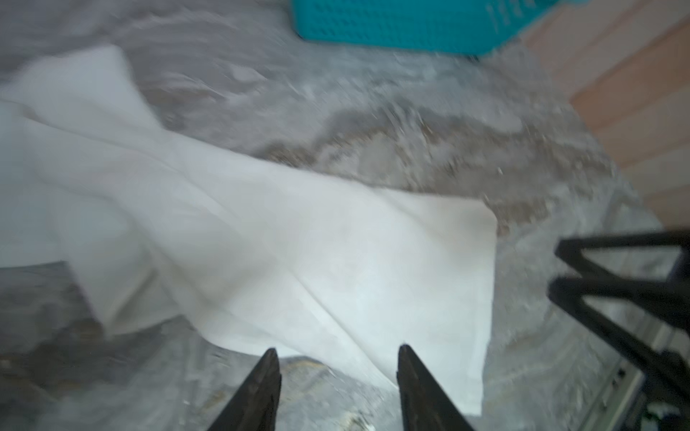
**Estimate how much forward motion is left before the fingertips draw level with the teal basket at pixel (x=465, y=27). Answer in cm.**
28.8 centimeters.

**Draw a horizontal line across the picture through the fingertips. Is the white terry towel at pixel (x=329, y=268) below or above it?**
In the picture, the white terry towel at pixel (x=329, y=268) is above the fingertips.

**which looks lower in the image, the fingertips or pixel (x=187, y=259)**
The fingertips are lower in the image.

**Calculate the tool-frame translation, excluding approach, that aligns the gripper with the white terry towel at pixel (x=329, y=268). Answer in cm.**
It's 0.6 centimeters to the left and 5.4 centimeters down.

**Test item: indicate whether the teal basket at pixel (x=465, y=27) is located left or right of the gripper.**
Right!

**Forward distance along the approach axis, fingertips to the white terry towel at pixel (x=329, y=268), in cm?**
That'd be 12.7 centimeters.

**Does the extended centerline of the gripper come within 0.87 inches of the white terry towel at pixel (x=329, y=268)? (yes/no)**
No.

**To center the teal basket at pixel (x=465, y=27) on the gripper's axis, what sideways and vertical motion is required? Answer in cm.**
To line the gripper up with the teal basket at pixel (x=465, y=27) in its own frame, it should move 15.6 centimeters to the right and 15.2 centimeters up.

